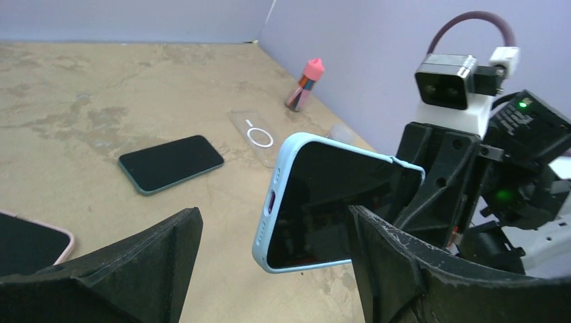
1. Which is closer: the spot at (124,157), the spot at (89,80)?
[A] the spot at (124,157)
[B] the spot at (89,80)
[A] the spot at (124,157)
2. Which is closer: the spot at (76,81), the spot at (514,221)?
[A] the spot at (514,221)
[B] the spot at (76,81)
[A] the spot at (514,221)
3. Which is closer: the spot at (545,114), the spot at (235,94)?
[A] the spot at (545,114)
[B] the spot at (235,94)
[A] the spot at (545,114)
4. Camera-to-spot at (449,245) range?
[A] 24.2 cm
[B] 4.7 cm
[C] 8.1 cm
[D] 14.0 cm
[A] 24.2 cm
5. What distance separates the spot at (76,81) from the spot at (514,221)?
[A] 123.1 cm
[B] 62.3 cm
[B] 62.3 cm
